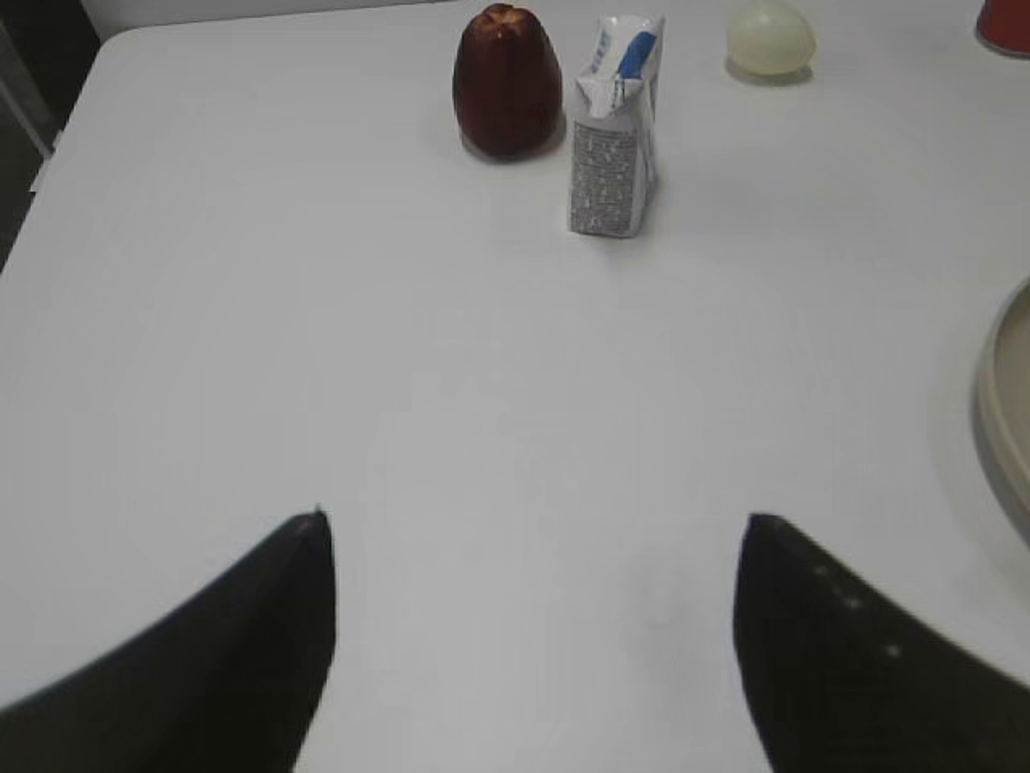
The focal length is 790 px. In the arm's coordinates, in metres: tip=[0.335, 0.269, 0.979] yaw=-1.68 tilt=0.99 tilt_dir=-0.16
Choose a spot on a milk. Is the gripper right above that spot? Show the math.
Milk: pixel (613, 126)
Spot straight below the gripper: below the image
Gap right in the image ≈ 0.053 m
Gap up in the image ≈ 0.282 m
Image right, in the arm's axes = (cos(yaw), sin(yaw)) = (cos(-1.68), sin(-1.68)) = (-0.109, -0.994)
Image up, in the arm's axes = (-sin(yaw), cos(yaw)) = (0.994, -0.109)
Move = gap right * image right + gap up * image up = 0.053 * (-0.109, -0.994) + 0.282 * (0.994, -0.109) = (0.275, -0.083) m
Goal = tip + move = (0.335, 0.269) + (0.275, -0.083) = (0.610, 0.186) m
Length of the move = sqrt(0.275^2 + (-0.083)^2) = 0.287 m
Lined up (within 0.02 m)? 0.287 >= 0.02, so no
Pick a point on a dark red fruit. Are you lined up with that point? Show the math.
Dark red fruit: pixel (504, 79)
Spot straight below the gripper: below the image
Gap right in the image ≈ -0.002 m
Gap up in the image ≈ 0.366 m
Image right, in the arm's axes = (cos(yaw), sin(yaw)) = (cos(-1.68), sin(-1.68)) = (-0.109, -0.994)
Image up, in the arm's axes = (-sin(yaw), cos(yaw)) = (0.994, -0.109)
Move = gap right * image right + gap up * image up = -0.002 * (-0.109, -0.994) + 0.366 * (0.994, -0.109) = (0.364, -0.038) m
Goal = tip + move = (0.335, 0.269) + (0.364, -0.038) = (0.699, 0.231) m
Length of the move = sqrt(0.364^2 + (-0.038)^2) = 0.366 m
Lined up (within 0.02 m)? 0.366 >= 0.02, so no
